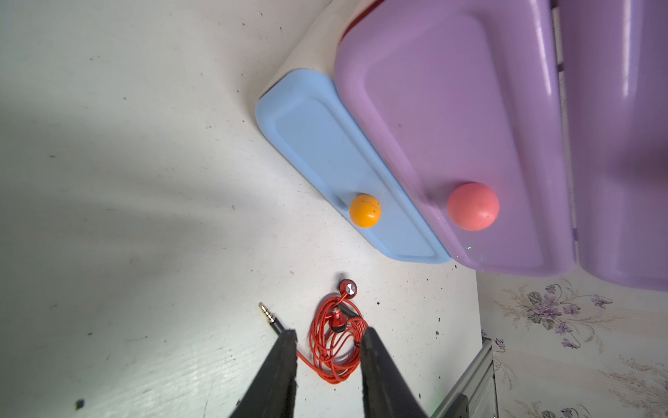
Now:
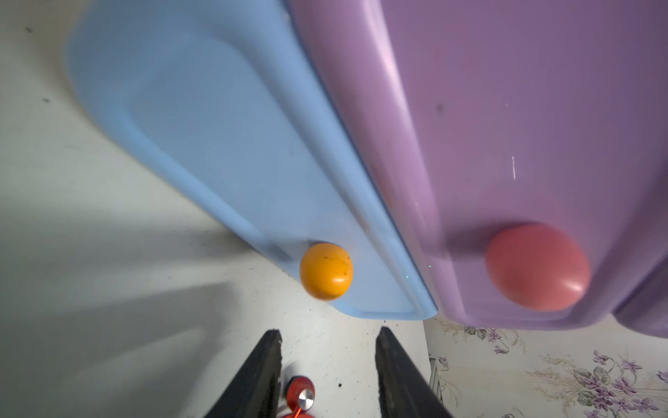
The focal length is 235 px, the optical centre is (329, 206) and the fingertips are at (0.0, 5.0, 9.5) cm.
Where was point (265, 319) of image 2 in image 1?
[329, 242]
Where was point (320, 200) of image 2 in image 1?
[357, 168]
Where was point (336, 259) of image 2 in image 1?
[369, 203]
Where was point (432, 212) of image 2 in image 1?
[412, 176]
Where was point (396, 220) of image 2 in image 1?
[398, 181]
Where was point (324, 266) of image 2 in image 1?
[362, 207]
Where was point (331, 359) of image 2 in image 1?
[372, 284]
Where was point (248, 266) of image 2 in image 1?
[321, 208]
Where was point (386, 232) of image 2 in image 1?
[394, 188]
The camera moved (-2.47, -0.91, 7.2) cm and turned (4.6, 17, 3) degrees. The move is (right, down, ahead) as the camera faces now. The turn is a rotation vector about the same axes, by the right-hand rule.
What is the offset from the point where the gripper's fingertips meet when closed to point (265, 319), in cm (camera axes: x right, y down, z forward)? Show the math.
In image 1: (329, 242)
Lens distortion: small
With the camera's turn undone = (329, 242) rotated by (-4.6, -17, -3) degrees = (259, 266)
Disparity in y = 266 - 319 = -53 px
Pixels from centre = 266 - 206 = 60 px
Depth = (focal length * move down - pixels from centre * move ahead) / disparity = (235 * (-0.91) - 60 * 7.2) / (-53) = (-213.85 - 432) / (-53) = -645.85 / (-53) = 12.2 cm
Right of the camera ≈ -3.3 cm
Down from the camera ≈ 5.5 cm
From the fingertips = (right, down, depth) - fingertips = (-3.3, 5.5, 12.2) - (0.0, 5.0, 9.5) = (-3.3, 0.5, 2.7) cm
Between the fingers? no
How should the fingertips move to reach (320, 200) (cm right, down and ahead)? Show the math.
In image 1: (357, 168)
Lens distortion: small
With the camera's turn undone = (357, 168) rotated by (-4.6, -17, -3) degrees = (285, 187)
Disparity in x = 285 - 320 = -35 px
Pixels from centre = 285 - 329 = -44 px
Depth = (focal length * move right - pixels from centre * move ahead) / disparity = (235 * (-2.47) - (-44) * 7.2) / (-35) = (-580.45 - (-316.8)) / (-35) = -263.65 / (-35) = 7.5 cm
Right of the camera = (x - centre x) * depth / focal length = (320 - 329) * 7.5 / 235 = -0.3 cm
Down from the camera = (y - centre y) * depth / focal length = (200 - 206) * 7.5 / 235 = -0.2 cm
From the fingertips = (right, down, depth) - fingertips = (-0.3, -0.2, 7.5) - (0.0, 5.0, 9.5) = (-0.3, -5.2, -2.0) cm
Between the fingers? no
